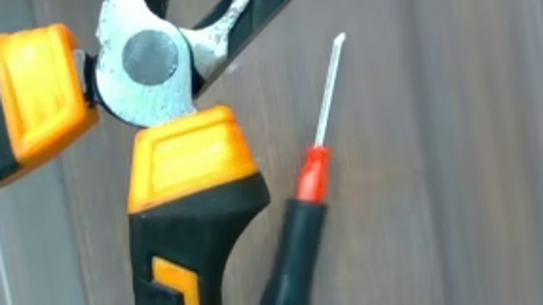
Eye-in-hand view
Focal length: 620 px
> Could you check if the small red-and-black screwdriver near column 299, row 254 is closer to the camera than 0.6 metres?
yes
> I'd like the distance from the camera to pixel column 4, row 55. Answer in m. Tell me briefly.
Approximately 0.088 metres.
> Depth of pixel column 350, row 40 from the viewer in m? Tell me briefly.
Looks like 0.275 metres.
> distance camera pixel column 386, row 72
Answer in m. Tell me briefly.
Pixel column 386, row 72 sits about 0.278 metres away.
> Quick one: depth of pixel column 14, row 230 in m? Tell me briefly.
Depth: 0.260 metres.
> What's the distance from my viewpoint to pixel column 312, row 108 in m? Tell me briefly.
The camera is 0.275 metres from pixel column 312, row 108.
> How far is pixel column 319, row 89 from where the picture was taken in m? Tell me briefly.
Estimated at 0.274 metres.
